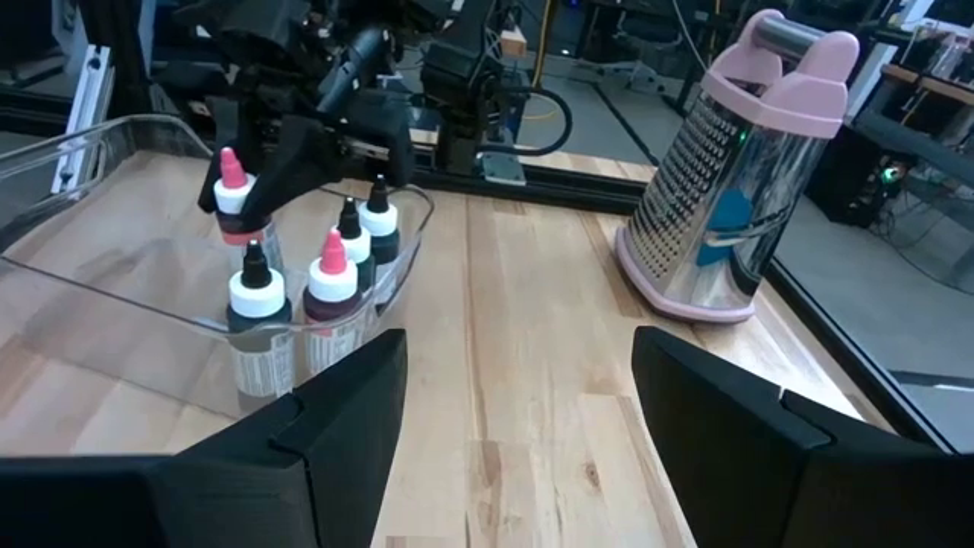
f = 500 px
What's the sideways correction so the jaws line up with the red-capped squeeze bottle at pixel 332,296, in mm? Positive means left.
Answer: 98
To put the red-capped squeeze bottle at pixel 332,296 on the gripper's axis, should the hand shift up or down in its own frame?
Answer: down
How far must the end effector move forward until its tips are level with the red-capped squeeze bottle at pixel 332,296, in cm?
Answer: 16.2
